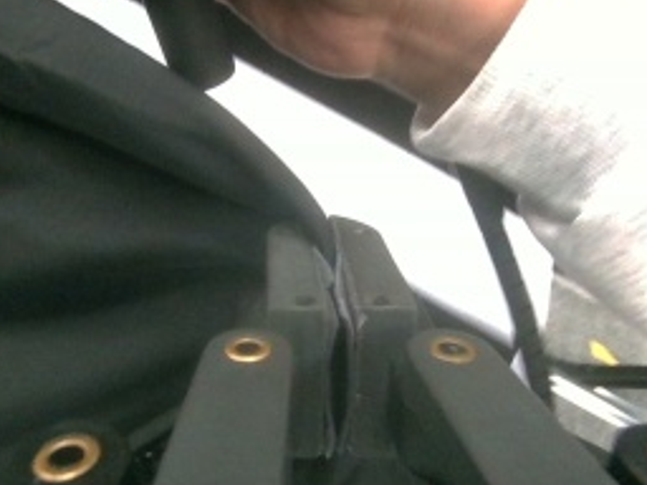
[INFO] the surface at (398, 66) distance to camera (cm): 18
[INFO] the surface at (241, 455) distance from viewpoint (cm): 5
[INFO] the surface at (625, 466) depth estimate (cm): 6
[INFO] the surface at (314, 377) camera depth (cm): 8
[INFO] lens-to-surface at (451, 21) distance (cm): 16
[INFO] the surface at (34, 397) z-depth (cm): 16
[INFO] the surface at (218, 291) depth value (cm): 17
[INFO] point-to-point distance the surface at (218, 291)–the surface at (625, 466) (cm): 12
